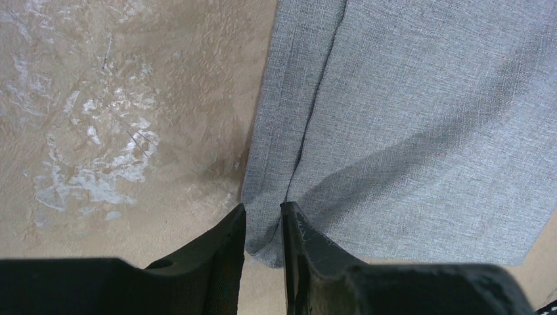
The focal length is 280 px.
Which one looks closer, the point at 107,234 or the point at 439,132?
the point at 107,234

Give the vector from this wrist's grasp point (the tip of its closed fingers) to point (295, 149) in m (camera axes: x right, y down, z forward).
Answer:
(0.015, -0.031, 0.015)

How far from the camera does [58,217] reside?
0.481ft

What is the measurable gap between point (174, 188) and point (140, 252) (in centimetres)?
4.7

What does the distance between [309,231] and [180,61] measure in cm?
9.8

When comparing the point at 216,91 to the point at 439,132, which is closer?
the point at 216,91

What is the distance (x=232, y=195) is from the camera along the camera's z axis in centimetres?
16.8

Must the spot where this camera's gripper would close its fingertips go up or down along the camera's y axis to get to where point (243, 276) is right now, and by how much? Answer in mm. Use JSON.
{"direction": "down", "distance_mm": 56}

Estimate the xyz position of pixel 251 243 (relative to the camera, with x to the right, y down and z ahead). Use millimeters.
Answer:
(-19, 52, 178)

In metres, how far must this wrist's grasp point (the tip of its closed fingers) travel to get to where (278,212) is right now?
0.026

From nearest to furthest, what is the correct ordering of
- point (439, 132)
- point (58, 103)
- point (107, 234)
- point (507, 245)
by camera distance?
point (58, 103) → point (107, 234) → point (439, 132) → point (507, 245)

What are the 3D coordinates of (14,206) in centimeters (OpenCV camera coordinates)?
(-13.4, 2.3, 13.9)

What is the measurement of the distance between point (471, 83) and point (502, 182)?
0.085 meters

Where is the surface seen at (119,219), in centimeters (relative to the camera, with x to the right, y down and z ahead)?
(-9.1, 3.3, 15.6)

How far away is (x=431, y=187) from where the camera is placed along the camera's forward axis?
191mm

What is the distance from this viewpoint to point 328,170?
0.173 metres

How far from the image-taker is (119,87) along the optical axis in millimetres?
131

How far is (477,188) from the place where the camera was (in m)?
0.203

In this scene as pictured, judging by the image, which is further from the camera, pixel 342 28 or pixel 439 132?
pixel 439 132

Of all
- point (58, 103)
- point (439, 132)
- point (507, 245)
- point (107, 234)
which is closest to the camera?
point (58, 103)

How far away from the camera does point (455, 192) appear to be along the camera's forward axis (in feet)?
0.655

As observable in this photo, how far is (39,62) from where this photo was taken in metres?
0.120

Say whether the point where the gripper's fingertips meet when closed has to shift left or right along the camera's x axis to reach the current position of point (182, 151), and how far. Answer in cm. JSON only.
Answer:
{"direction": "left", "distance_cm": 4.6}

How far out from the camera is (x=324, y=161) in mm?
170

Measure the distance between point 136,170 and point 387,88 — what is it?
146 mm

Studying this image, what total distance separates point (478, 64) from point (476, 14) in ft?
0.094

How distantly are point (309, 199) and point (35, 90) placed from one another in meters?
0.147
